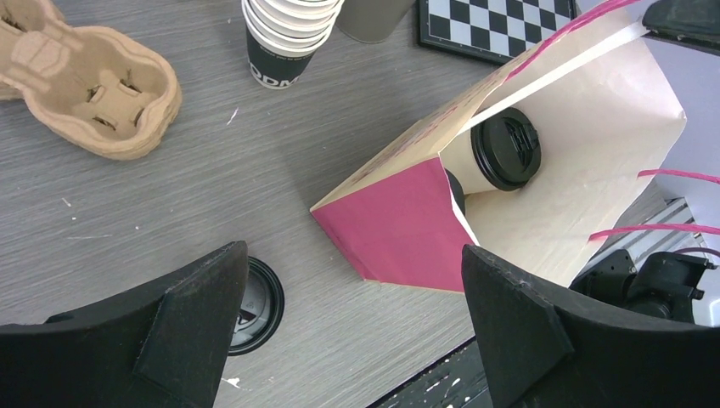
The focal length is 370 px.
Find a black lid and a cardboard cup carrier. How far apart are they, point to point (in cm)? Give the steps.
Black lid: pixel (503, 138), depth: about 36.3 cm
Cardboard cup carrier: pixel (96, 85), depth: about 35.3 cm
Difference in the image plane: about 40.3 cm
Depth difference = 36.3 - 35.3 = 1.0 cm
Distance = sqrt(difference in the image plane^2 + depth difference^2) = sqrt(40.3^2 + 1.0^2) = 40.3 cm
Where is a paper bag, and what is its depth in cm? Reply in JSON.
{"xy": [586, 84], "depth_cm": 31.4}
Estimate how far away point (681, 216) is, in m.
0.685
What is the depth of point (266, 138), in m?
0.438
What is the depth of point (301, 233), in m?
0.434
